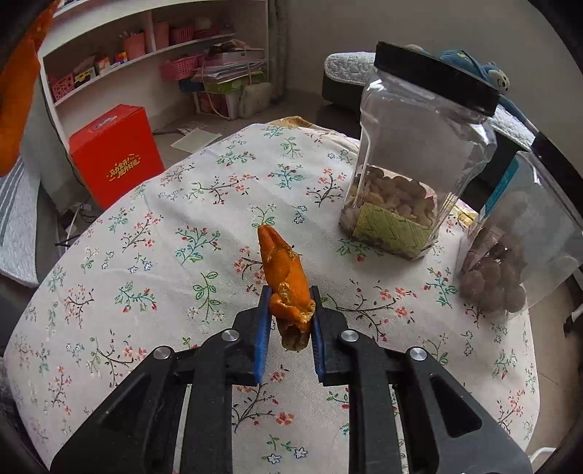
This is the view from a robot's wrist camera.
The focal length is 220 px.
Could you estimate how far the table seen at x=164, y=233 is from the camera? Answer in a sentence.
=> Looking through the camera, the table seen at x=164, y=233 is about 206 mm away.
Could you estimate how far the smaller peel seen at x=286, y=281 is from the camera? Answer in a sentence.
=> Looking through the camera, the smaller peel seen at x=286, y=281 is about 109 mm away.
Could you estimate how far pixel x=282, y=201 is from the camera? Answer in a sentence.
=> Looking through the camera, pixel x=282, y=201 is about 227 mm away.
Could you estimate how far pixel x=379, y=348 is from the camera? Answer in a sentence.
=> Looking through the camera, pixel x=379, y=348 is about 69 mm away.
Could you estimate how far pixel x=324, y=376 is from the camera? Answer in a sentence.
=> Looking through the camera, pixel x=324, y=376 is about 63 mm away.
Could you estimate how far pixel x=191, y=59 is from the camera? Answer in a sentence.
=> Looking through the camera, pixel x=191, y=59 is about 740 mm away.
